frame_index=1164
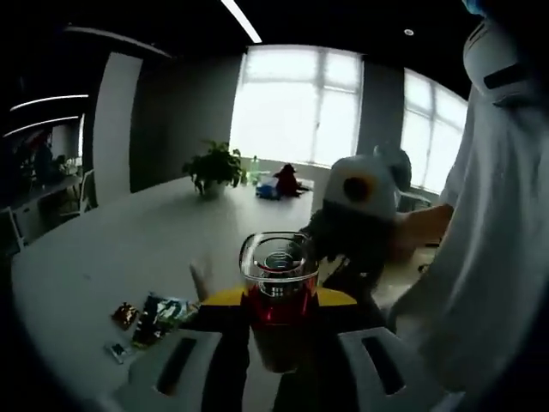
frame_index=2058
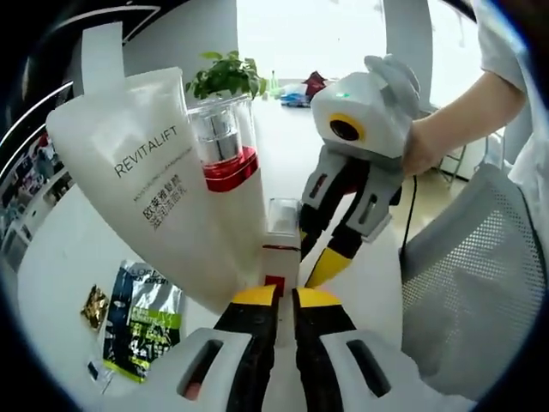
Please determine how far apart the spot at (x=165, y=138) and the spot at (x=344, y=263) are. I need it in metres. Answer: 0.14
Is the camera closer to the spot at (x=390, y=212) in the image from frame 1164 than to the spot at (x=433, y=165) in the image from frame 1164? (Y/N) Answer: Y
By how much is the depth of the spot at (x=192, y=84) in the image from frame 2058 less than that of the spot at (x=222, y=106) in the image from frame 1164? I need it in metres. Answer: 1.68
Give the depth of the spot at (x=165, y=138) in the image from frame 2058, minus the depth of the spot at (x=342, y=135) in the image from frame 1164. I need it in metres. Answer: -2.22
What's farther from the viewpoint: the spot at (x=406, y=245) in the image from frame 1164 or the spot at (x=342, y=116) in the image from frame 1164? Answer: spot at (x=342, y=116) in the image from frame 1164
